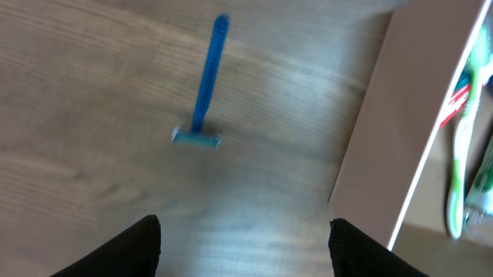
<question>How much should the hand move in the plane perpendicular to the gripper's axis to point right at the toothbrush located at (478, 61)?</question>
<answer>right 17.3 centimeters; up 4.3 centimeters</answer>
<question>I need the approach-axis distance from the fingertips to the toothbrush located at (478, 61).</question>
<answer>approx. 12.2 centimeters</answer>
